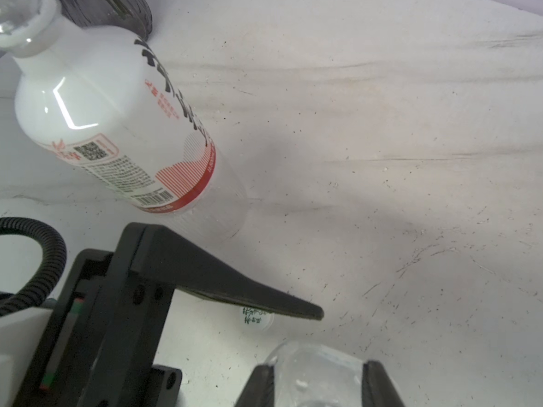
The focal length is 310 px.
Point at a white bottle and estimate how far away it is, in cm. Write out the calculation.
Pixel: (103, 111)
Endpoints: (62, 159), (139, 38)
Span in the image = sqrt((139 - 62)**2 + (159 - 38)**2) = 143 px
True span ~ 7.0 cm
Depth = focal length * true span / span in the image = 310 * 7.0 / 143 = 15.2 cm
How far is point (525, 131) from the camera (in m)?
0.327
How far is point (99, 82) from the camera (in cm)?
14.6
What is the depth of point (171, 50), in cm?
42.6
